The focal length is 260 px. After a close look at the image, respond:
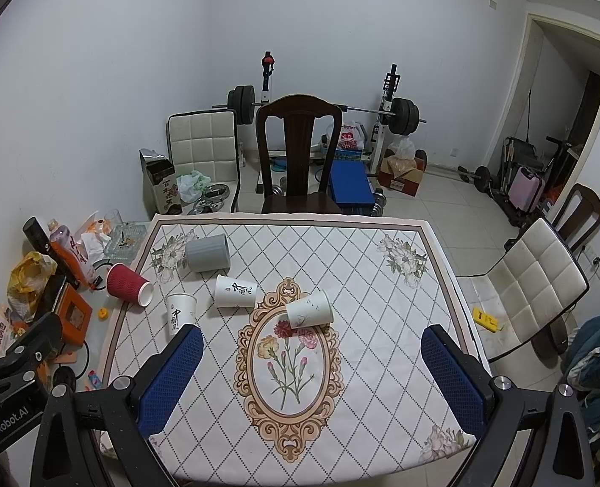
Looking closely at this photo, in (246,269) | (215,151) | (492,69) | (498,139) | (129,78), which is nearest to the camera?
(246,269)

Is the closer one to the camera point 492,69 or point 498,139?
point 492,69

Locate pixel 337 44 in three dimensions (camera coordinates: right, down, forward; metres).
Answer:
(0.291, -1.701, 1.738)

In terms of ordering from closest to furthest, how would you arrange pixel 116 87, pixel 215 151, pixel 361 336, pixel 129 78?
pixel 361 336
pixel 116 87
pixel 129 78
pixel 215 151

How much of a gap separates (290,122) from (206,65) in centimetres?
121.6

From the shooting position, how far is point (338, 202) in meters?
1.749

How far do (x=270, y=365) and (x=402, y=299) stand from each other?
1.189 ft

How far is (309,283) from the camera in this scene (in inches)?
25.32

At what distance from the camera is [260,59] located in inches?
71.54

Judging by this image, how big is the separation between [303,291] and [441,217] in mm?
1981

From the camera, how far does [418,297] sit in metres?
0.624

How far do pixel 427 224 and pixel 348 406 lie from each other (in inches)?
25.82

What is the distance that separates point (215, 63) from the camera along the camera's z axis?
5.886 ft

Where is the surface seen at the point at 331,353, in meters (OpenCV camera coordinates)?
(0.065, 0.234, 0.519)

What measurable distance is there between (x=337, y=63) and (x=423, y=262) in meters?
2.000

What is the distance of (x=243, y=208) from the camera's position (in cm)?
195.0

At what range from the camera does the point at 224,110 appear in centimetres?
128.5

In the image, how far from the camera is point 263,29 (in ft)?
5.314

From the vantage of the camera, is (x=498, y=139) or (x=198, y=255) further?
(x=498, y=139)

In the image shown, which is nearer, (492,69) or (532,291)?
(532,291)

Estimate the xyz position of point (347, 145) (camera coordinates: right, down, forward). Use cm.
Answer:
(39.5, -82.6, 207.3)

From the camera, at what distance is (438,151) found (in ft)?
8.213

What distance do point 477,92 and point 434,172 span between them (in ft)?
3.630
